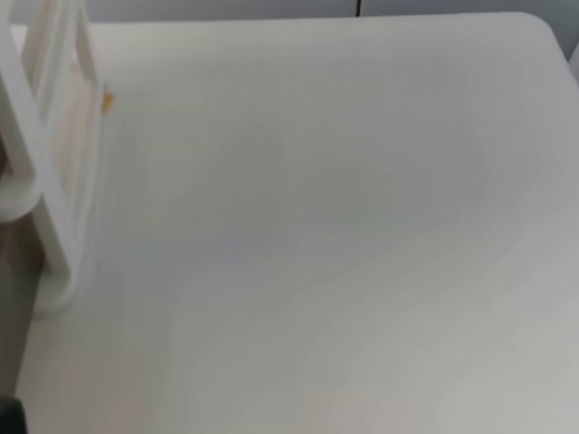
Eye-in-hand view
The distance from the camera to the point at 530,262 exceeds that to the point at 252,390 by 67 millimeters.
The point at 376,249 lies at roughly 512 millimeters from the camera.
How much farther the point at 226,109 is than the point at 223,306 from the camera: 112 millimeters.
The depth of the point at 541,124 is 595 millimeters.
Looking through the camera, the point at 527,211 is about 539 millimeters away.
Measured point to point, the point at 226,109 and the point at 541,124 are 243 millimeters apart.
The distance separating the point at 223,306 and the point at 252,390 is roughly 59 millimeters.
